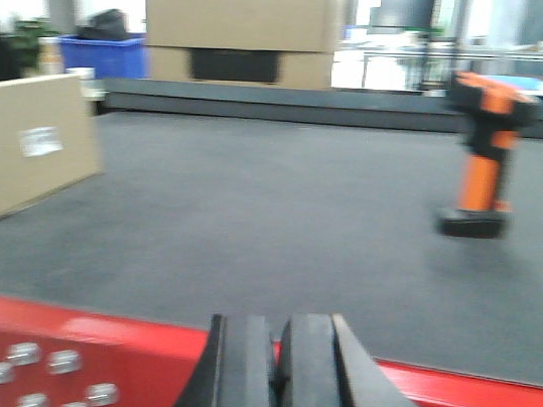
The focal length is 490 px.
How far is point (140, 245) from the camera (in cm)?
55.0
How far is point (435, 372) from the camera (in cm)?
35.6
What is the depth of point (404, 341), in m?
0.391
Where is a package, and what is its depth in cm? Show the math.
Location: (25, 137)
Endpoints: (14, 80), (30, 204)
Apparent span = sqrt((30 - 14)^2 + (204 - 80)^2) = 125 px
Real span ≈ 15.7 cm
Depth = focal length * real span / apparent span = 490 * 15.7 / 125 = 61.5 cm
